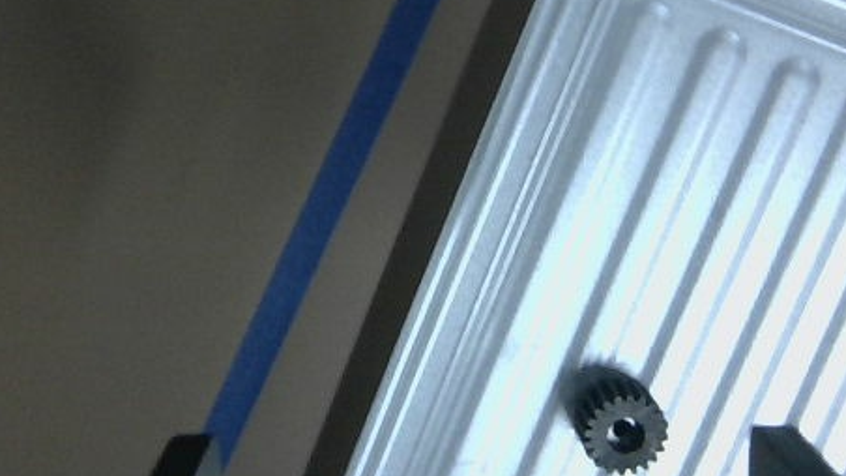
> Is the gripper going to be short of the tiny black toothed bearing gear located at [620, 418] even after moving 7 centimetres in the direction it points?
no
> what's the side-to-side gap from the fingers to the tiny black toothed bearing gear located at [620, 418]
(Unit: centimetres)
3.9 centimetres to the right
